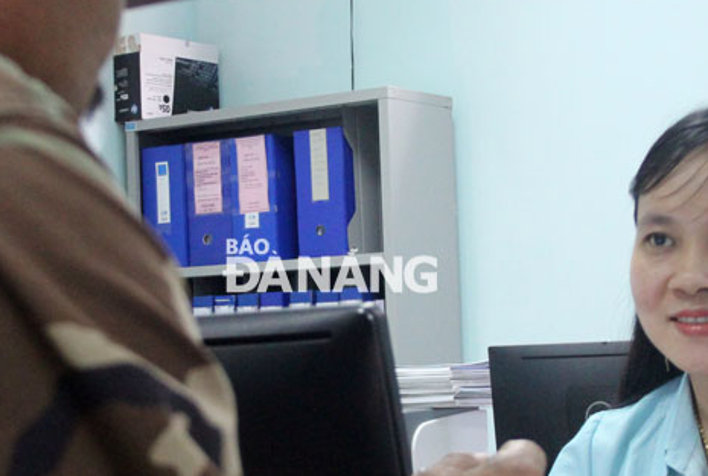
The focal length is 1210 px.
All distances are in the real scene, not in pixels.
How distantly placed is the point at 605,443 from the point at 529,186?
222cm

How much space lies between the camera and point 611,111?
356cm

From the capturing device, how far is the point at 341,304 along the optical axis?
2.90ft

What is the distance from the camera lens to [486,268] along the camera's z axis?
3.74 meters

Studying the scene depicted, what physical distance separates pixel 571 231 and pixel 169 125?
1.24 metres

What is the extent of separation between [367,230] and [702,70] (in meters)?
1.05

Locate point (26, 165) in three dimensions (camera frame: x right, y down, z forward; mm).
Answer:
(-111, -25, 410)

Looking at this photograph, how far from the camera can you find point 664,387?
1.57m

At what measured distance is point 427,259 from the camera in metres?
3.60

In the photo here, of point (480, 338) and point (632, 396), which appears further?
point (480, 338)

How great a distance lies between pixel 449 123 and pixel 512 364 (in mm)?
2144

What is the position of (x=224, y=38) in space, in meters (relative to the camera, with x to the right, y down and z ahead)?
(-0.44, -0.67, 4.09)

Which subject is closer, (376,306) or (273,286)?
(376,306)

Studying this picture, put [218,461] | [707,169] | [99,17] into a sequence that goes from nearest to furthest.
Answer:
1. [218,461]
2. [99,17]
3. [707,169]

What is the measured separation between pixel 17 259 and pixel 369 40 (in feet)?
11.9

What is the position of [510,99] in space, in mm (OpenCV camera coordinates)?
(480, -424, 3727)

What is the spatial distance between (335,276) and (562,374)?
184cm

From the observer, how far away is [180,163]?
3608 mm

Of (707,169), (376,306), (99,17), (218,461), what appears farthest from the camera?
(707,169)

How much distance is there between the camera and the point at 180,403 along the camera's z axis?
42 centimetres

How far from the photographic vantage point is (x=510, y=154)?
3.71 metres

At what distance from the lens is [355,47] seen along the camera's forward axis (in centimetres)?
398

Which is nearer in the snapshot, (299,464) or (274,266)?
(299,464)
